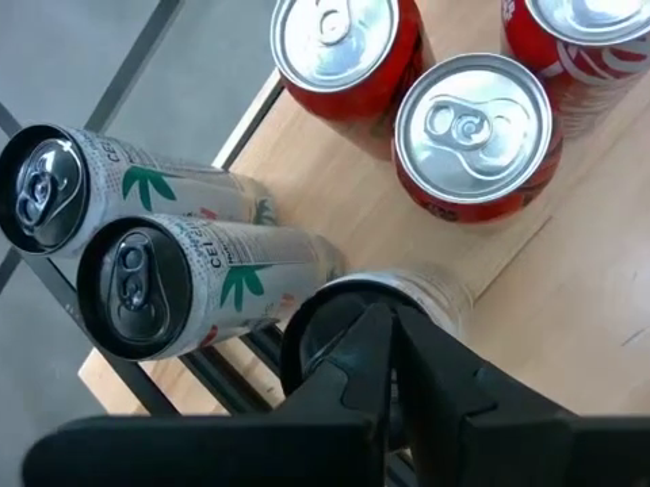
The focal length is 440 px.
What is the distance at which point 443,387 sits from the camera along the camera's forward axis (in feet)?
0.213

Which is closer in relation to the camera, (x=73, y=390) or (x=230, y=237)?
(x=230, y=237)

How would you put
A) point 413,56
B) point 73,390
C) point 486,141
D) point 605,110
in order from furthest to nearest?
point 73,390, point 605,110, point 413,56, point 486,141

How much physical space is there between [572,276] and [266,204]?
213 millimetres

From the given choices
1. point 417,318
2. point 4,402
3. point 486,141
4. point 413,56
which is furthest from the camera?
point 4,402

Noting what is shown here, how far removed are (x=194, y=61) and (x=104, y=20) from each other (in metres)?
0.420

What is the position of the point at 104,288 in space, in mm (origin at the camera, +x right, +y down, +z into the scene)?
(-83, 17, 171)

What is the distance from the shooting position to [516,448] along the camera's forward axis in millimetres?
43

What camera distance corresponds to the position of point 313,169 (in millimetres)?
308

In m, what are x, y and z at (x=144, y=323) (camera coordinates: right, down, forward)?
(-0.066, 0.030, 0.164)

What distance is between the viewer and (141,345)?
0.165 metres

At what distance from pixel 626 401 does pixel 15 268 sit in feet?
6.610

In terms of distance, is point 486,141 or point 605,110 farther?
point 605,110

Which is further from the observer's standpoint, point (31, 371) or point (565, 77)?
point (31, 371)

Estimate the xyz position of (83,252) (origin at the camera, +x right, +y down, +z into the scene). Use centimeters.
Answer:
(-9.2, 0.3, 17.2)

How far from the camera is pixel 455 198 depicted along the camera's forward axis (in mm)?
154

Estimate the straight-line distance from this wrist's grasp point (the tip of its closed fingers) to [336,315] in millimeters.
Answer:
32

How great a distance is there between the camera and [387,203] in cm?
28.9

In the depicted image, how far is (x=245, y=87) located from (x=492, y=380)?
1.402 m

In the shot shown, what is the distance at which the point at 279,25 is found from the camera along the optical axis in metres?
0.179

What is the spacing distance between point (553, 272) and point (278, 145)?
211 mm

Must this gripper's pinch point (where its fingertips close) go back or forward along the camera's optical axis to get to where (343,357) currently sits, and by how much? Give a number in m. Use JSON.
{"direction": "back", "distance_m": 0.034}

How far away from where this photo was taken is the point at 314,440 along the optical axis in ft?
0.114

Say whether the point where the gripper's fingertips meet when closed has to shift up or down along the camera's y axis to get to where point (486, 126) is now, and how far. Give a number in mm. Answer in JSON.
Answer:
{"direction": "up", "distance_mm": 61}

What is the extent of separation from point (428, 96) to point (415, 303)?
7.8cm

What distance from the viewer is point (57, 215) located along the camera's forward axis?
0.595 ft

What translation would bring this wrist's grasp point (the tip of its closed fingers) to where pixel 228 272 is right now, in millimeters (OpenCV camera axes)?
(-54, -9, 64)
